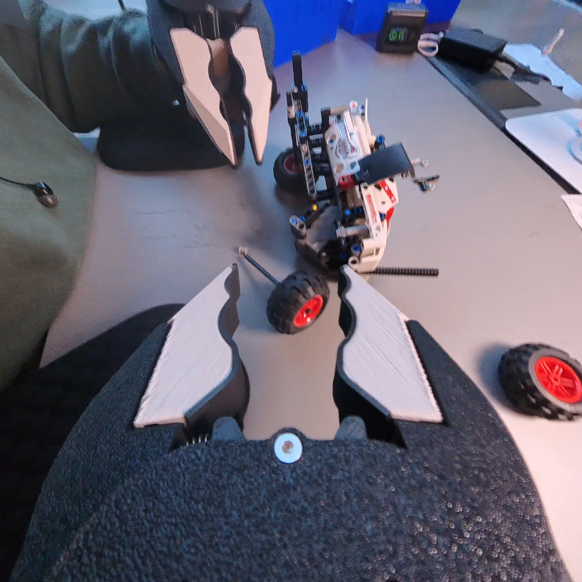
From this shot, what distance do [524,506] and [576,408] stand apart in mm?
196

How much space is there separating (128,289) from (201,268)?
0.225ft

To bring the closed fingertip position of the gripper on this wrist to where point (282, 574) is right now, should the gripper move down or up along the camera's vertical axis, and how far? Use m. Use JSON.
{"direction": "down", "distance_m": 0.057}

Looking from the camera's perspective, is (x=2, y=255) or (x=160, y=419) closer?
(x=160, y=419)

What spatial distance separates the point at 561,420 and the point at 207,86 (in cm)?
35.5

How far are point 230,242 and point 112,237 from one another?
0.127m

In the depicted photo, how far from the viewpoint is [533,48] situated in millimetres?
531

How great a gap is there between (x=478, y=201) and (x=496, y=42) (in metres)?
0.413

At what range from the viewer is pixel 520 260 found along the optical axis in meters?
0.255

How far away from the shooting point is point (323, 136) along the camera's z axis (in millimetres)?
219

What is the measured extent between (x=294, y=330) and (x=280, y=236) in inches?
4.59

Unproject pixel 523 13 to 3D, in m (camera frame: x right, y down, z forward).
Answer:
(2.487, -2.966, 2.610)

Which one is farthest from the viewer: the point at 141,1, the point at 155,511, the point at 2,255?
the point at 141,1

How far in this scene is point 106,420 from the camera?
60mm

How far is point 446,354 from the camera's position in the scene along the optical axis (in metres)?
0.079

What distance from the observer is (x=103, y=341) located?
0.190 m

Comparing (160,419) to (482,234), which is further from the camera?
(482,234)

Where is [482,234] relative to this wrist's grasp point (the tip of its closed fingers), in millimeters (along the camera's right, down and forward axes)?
(212, -48, 119)

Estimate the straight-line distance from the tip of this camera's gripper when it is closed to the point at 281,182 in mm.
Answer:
176

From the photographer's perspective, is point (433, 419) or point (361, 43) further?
point (361, 43)

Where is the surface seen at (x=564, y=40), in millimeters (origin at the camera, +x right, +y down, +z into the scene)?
(2550, -2335, 2276)

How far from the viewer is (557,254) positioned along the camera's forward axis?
25.9 centimetres

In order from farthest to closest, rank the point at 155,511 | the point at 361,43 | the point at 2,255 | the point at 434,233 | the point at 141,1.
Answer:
1. the point at 141,1
2. the point at 361,43
3. the point at 434,233
4. the point at 2,255
5. the point at 155,511

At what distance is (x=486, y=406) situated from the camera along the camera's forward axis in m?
0.064

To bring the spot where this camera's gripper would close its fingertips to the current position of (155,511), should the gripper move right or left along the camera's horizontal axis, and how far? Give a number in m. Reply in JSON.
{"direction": "left", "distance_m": 0.024}

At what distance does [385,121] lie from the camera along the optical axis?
1.229 ft

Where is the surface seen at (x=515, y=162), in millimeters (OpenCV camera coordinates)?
(304, -174, 331)
